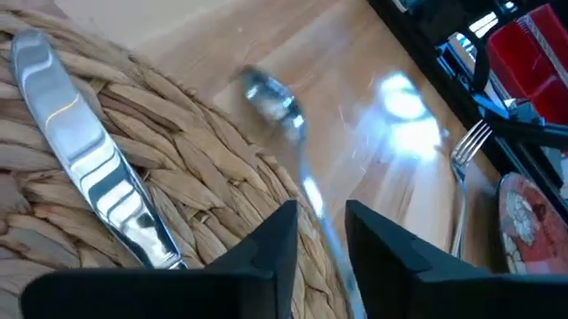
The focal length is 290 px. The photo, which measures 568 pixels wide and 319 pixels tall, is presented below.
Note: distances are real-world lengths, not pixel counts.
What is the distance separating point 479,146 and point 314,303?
0.31 metres

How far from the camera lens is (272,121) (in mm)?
184

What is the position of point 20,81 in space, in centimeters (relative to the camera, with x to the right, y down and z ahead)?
(-10.4, -3.2, 11.1)

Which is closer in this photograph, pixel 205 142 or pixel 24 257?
pixel 24 257

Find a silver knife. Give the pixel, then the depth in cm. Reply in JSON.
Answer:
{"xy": [90, 168], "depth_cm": 11.5}

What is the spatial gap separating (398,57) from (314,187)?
20.1 cm

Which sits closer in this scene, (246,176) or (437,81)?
(246,176)

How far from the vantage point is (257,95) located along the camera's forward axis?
0.18m

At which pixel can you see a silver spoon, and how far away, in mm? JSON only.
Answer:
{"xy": [284, 116], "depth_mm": 190}

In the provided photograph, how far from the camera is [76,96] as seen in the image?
120 millimetres

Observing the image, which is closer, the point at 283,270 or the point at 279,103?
the point at 283,270

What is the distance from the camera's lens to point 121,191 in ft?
0.39

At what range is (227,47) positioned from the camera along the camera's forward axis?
7.10 inches

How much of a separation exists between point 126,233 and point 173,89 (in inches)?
3.02

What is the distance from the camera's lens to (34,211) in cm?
10.7

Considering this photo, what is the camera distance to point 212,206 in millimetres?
146

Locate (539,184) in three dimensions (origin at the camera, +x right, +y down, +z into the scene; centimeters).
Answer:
(36.0, 3.3, 40.5)

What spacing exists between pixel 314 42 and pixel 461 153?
21.6cm

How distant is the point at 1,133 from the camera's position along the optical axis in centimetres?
10.8
